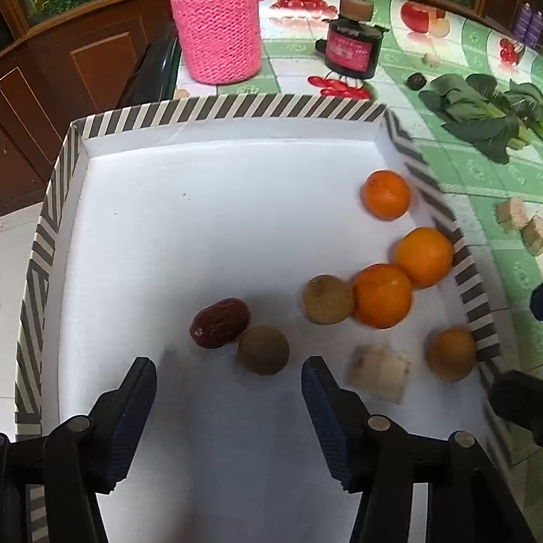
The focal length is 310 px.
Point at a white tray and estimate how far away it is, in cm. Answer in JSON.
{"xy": [188, 212], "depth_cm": 17.7}
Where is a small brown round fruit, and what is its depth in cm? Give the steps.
Position in the image: (328, 299)
Edge pixels: (328, 275), (328, 324)
Size in the image = 324 - 275 = 49 px
Real size ≈ 2.3 cm
Distance from the camera = focal length · real size / size in the image = 310 · 2.3 / 49 = 14.6 cm
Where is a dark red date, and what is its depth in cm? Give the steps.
Position in the image: (216, 326)
Edge pixels: (192, 338), (248, 309)
Size in the image = √((248 - 192)² + (338 - 309)²) = 63 px
Real size ≈ 2.8 cm
Distance from the camera = focal length · real size / size in the image = 310 · 2.8 / 63 = 13.8 cm
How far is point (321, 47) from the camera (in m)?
0.251
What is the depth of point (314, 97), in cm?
17.2
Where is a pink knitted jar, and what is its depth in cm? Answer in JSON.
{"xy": [216, 25], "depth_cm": 18.9}
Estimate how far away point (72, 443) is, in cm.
6.5
